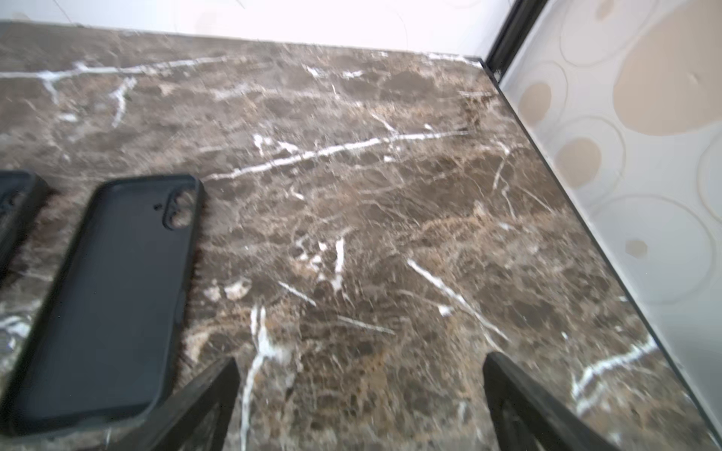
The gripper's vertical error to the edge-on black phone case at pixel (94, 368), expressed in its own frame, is 4.0 centimeters down.
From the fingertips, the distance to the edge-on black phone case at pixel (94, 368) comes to 15.1 centimeters.
